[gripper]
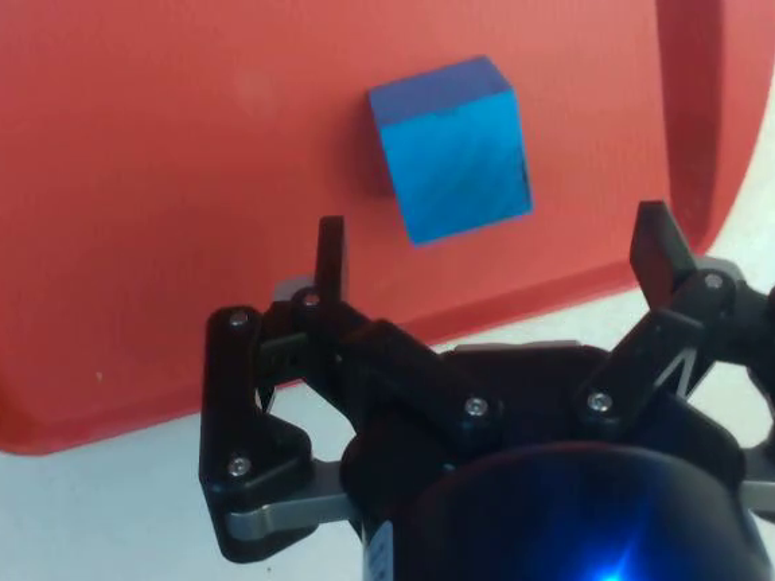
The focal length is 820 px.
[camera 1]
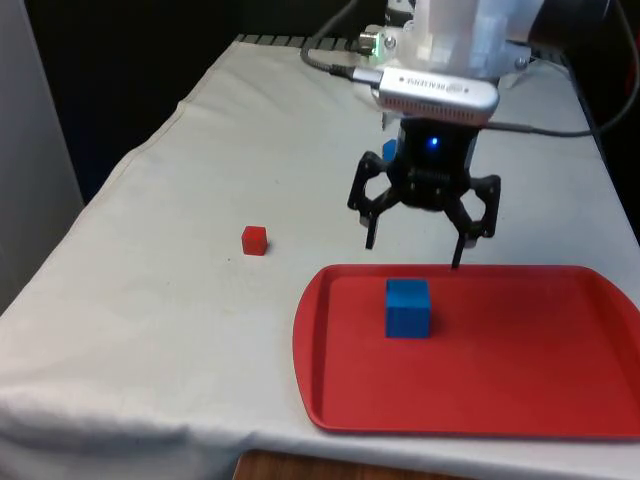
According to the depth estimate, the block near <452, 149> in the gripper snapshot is 11.6 inches from the camera.
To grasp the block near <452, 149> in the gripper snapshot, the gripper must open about 2.0 inches.
